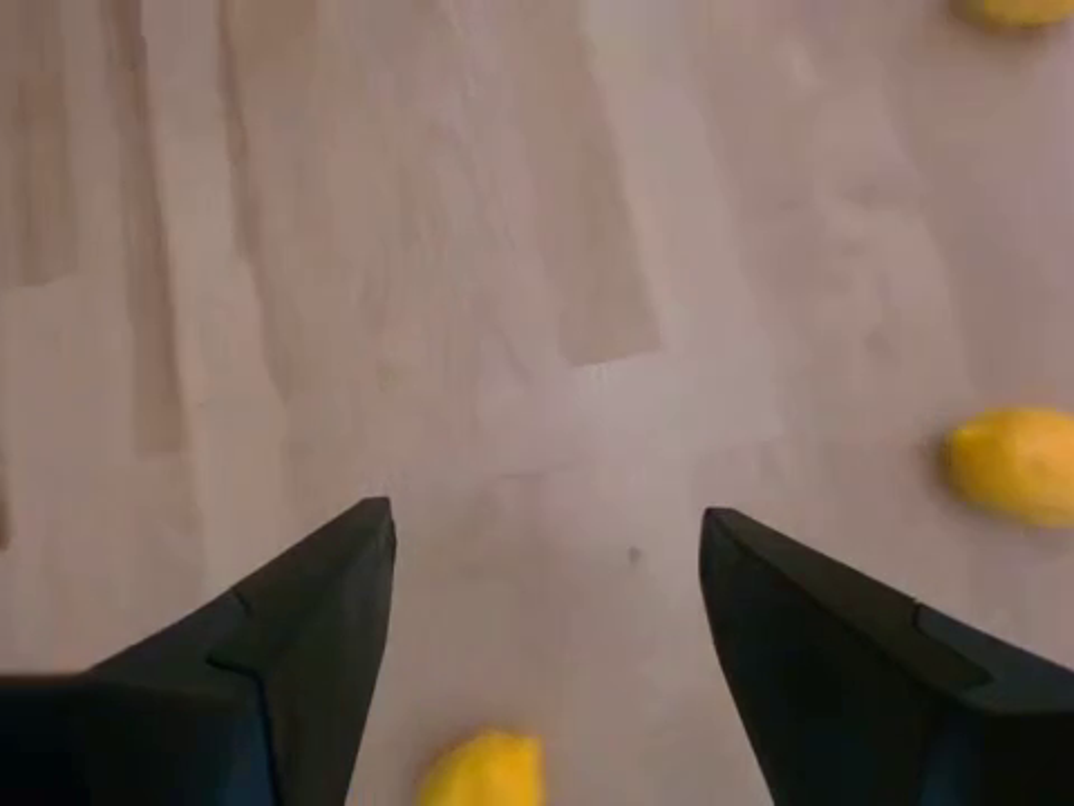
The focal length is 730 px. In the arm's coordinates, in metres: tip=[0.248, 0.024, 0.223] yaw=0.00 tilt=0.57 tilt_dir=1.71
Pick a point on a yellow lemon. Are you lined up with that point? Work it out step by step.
Yellow lemon: pixel (1037, 462)
Spot straight below the gripper: (557, 549)
Offset right in the picture ≈ 0.193 m
Offset up in the picture ≈ 0.033 m
Picture right, in the arm's axes = (cos(yaw), sin(yaw)) = (cos(0.00), sin(0.00)) = (1.000, 0.000)
Picture up, in the arm's axes = (-sin(yaw), cos(yaw)) = (0.000, 1.000)
Move = offset right × picture right + offset up × picture up = 0.193 × (1.000, 0.000) + 0.033 × (0.000, 1.000) = (0.193, 0.033) m
Goal = tip + move = (0.248, 0.024) + (0.193, 0.033) = (0.441, 0.057) m
Length of the move = √(0.193² + 0.033²) = 0.196 m
Lined up (within 0.02 m)? 0.196 ≥ 0.02, so no
